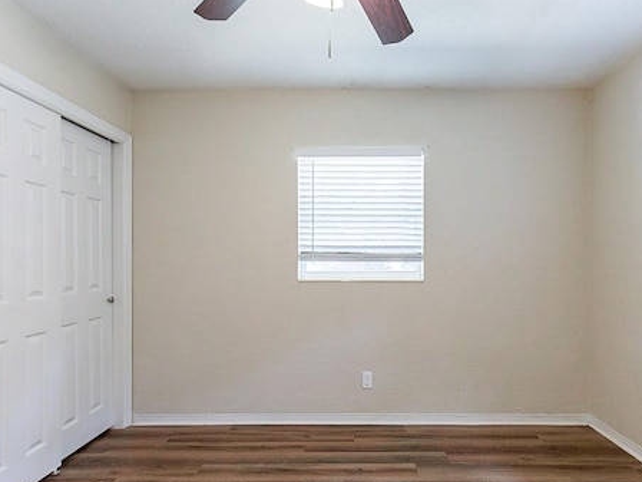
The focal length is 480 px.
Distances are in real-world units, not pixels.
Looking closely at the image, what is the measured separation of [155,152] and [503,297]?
110 inches

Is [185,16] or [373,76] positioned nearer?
[185,16]

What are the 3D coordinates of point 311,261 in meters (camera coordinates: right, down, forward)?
(-0.06, 0.16, 3.59)

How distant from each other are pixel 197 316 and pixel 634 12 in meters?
3.29

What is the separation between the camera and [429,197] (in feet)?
11.5

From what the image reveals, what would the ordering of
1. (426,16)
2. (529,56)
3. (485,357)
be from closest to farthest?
(426,16) → (529,56) → (485,357)

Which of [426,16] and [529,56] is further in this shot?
[529,56]

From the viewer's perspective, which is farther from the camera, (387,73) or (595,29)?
(387,73)

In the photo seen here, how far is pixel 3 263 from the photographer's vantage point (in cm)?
244

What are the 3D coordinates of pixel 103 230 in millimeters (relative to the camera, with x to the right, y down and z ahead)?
(-1506, -71, 3432)

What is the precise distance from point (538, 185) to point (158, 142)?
9.31 feet

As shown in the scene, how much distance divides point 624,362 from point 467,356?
1006 mm

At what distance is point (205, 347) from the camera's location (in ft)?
11.7

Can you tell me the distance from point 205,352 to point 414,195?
194 cm

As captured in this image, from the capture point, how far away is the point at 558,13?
239 cm

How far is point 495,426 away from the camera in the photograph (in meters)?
3.34

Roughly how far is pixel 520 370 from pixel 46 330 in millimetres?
3100

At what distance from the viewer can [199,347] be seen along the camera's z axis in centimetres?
357

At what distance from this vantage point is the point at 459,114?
349 centimetres

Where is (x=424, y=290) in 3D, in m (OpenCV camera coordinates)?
(0.77, 0.37, 3.46)

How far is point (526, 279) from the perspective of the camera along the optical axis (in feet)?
11.2

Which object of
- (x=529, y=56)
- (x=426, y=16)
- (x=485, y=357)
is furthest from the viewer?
(x=485, y=357)

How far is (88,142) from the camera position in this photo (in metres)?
3.25
